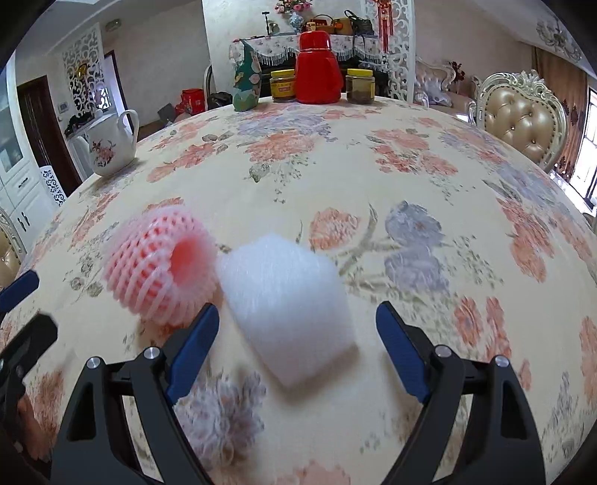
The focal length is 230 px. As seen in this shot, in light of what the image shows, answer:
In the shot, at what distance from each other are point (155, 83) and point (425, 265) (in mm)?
3848

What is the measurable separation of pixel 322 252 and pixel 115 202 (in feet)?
1.178

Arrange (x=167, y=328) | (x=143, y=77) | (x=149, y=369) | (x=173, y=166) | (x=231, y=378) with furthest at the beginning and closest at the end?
(x=143, y=77)
(x=173, y=166)
(x=167, y=328)
(x=231, y=378)
(x=149, y=369)

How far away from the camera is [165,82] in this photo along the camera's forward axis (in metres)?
2.212

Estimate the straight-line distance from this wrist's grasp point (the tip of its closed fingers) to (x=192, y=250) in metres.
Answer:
0.080

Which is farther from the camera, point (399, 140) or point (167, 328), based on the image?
point (399, 140)

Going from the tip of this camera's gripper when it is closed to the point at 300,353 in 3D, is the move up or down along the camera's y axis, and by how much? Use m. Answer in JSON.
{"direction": "down", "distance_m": 0.019}

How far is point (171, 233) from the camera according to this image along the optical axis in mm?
126

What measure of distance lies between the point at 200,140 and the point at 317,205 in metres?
0.364

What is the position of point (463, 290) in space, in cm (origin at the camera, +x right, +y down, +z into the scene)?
(13.2, 3.6, 14.7)

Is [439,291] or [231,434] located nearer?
[231,434]

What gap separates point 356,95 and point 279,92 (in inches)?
9.51

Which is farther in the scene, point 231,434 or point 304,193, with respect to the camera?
point 304,193

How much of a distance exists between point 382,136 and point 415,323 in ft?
1.155

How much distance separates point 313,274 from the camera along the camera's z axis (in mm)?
111

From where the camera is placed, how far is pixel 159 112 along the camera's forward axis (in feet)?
8.737

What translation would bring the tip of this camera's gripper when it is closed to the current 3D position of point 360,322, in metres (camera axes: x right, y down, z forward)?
(0.039, 0.015, 0.013)

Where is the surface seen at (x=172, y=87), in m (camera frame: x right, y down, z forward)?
(-1.743, -2.170, 2.255)

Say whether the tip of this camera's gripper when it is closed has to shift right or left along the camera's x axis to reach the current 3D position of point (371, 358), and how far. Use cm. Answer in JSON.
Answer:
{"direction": "right", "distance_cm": 4.3}

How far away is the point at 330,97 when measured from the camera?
0.567 m

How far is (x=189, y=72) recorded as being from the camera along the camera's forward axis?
2064 mm

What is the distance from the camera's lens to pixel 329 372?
12.0 centimetres

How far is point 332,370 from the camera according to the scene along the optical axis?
121mm

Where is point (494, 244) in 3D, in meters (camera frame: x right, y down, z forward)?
(0.201, 0.000, 0.173)

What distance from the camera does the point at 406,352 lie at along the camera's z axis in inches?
3.24

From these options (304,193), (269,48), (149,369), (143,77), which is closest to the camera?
(149,369)

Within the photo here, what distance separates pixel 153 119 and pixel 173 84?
2.535 ft
